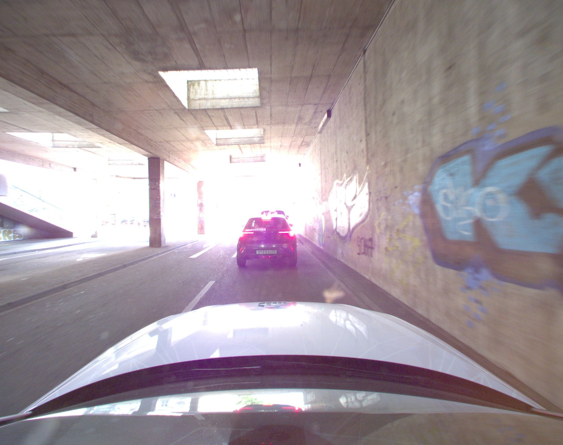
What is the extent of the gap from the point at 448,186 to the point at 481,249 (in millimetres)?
794

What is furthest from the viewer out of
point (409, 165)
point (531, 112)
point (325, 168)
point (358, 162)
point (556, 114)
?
point (325, 168)

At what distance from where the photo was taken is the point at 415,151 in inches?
132

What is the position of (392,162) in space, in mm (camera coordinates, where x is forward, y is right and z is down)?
(3956, 1867, -1007)

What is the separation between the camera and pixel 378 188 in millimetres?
4498

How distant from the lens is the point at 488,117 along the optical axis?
224 centimetres

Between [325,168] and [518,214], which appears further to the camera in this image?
[325,168]

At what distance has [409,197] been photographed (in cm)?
354

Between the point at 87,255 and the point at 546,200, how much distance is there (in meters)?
12.6

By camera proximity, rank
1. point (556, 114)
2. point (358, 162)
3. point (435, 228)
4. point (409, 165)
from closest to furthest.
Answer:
1. point (556, 114)
2. point (435, 228)
3. point (409, 165)
4. point (358, 162)

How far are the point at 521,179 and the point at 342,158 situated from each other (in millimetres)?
4987

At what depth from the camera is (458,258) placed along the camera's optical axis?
8.77ft

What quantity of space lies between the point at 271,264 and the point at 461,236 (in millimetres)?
4586

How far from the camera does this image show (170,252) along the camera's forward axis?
9.75m

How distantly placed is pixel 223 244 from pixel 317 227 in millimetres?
5096

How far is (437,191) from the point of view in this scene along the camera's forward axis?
2.94m

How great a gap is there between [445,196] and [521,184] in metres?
0.83

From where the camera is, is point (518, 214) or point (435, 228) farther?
point (435, 228)

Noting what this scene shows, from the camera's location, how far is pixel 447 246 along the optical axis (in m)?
2.84

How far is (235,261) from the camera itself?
7549mm

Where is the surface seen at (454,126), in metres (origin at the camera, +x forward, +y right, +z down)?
(2.64, 1.94, -1.06)

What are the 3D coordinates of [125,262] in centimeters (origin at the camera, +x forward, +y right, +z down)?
(712, -484, 123)
